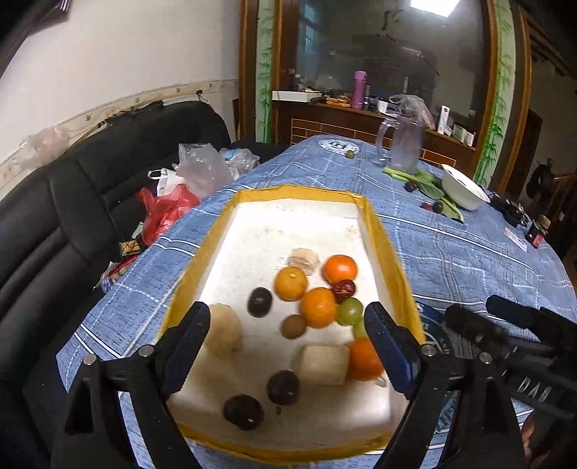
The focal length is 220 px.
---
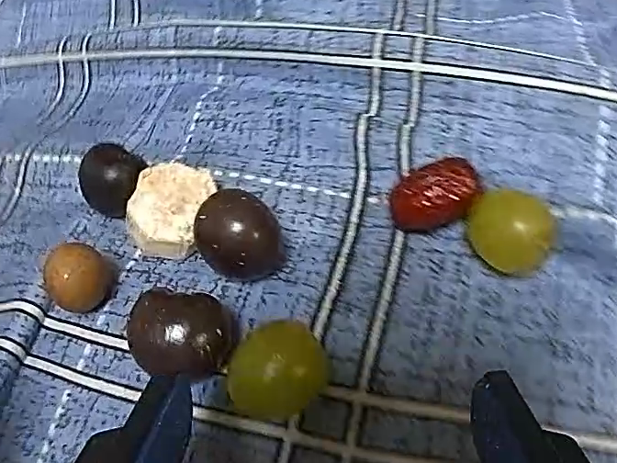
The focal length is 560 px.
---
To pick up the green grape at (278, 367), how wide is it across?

In reality, the green grape at (278, 367) is 28 mm wide.

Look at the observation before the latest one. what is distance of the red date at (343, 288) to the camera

From the lens, the red date at (343, 288) is about 198 mm away.

